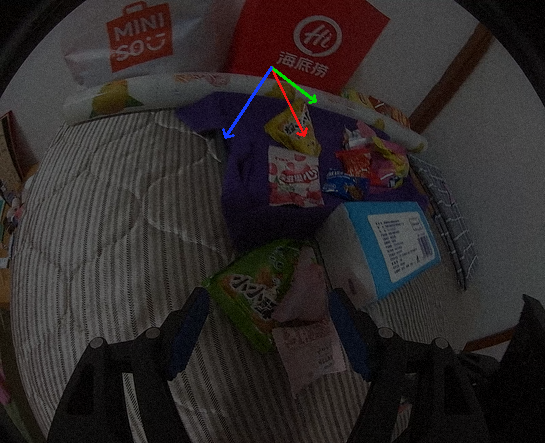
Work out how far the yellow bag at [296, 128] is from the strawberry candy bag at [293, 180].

0.075 metres

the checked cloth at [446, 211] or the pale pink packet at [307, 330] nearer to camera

the pale pink packet

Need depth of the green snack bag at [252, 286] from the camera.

0.145 metres

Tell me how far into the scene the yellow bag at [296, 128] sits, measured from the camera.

0.233 metres

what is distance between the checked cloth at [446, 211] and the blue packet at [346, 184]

0.298 metres

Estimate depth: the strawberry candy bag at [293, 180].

0.221 metres

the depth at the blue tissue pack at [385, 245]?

0.164 metres

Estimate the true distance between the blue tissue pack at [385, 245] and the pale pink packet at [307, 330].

0.098 metres

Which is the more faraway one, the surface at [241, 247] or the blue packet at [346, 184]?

the blue packet at [346, 184]

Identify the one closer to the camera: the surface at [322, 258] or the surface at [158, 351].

the surface at [158, 351]

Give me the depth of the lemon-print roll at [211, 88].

0.222 metres

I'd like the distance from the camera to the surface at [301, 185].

0.212 metres

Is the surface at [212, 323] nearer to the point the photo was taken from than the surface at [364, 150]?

yes

